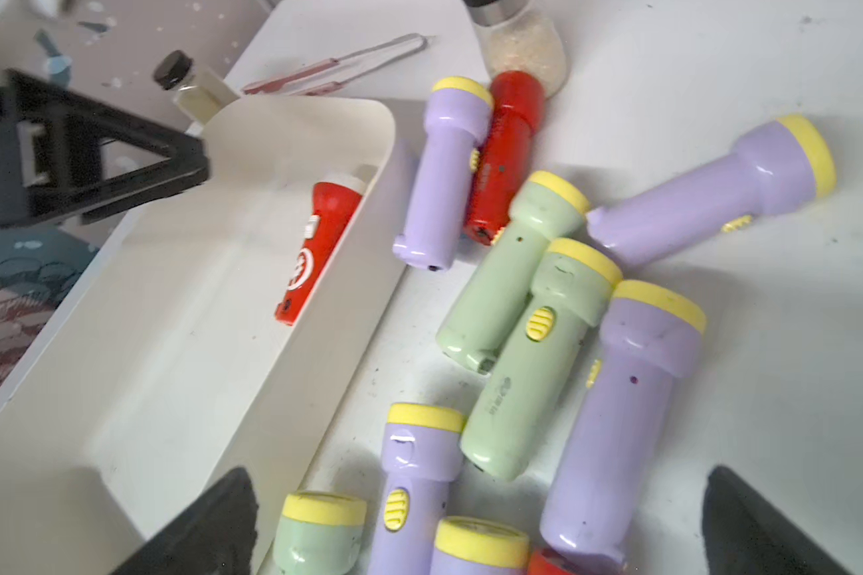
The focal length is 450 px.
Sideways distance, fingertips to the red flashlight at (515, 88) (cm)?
right 2.4 cm
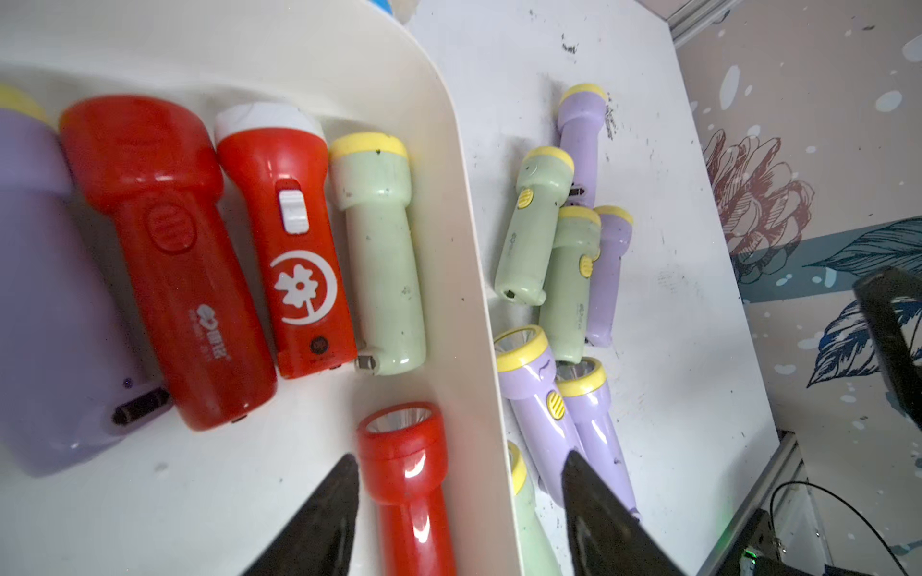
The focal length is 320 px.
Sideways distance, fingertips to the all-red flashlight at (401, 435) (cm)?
left 2.7 cm
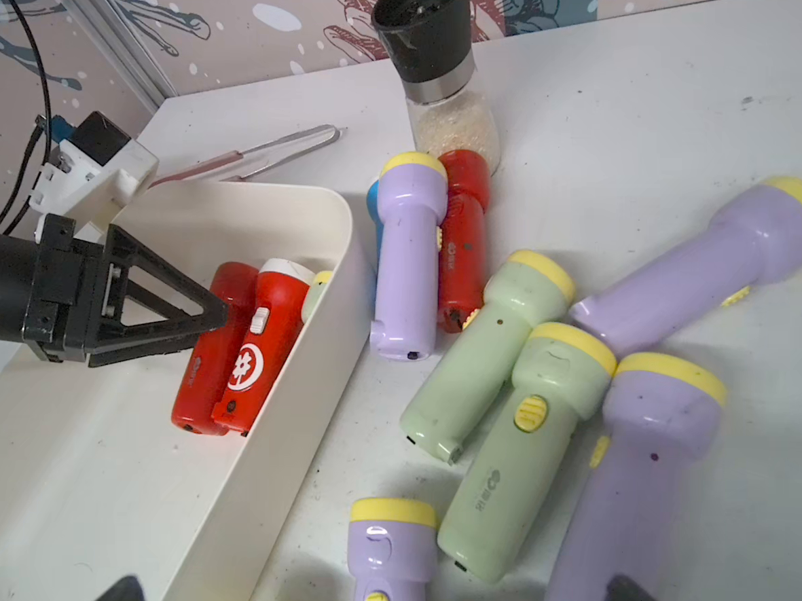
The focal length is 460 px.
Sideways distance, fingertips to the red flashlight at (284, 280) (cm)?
left 6.6 cm
